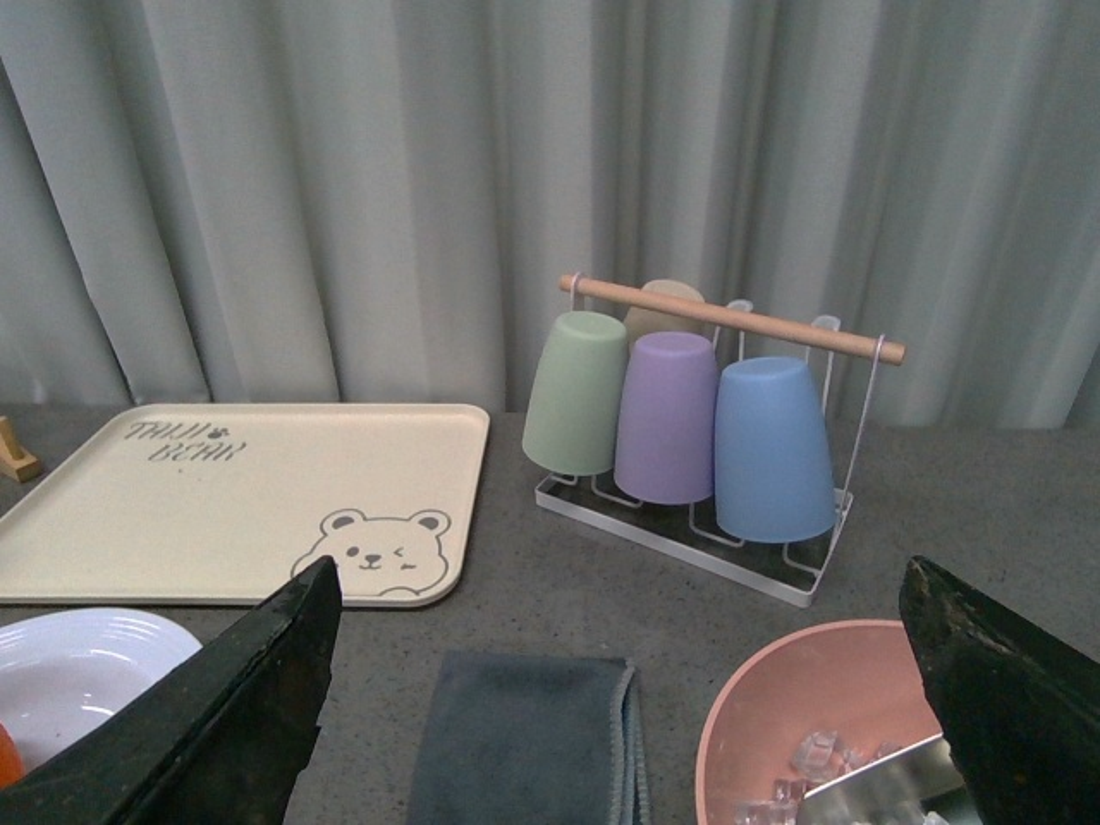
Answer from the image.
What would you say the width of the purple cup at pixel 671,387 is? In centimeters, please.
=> 6.4 centimetres.
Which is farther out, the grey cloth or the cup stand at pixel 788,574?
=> The cup stand.
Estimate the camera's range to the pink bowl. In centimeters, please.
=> 33.9 centimetres.
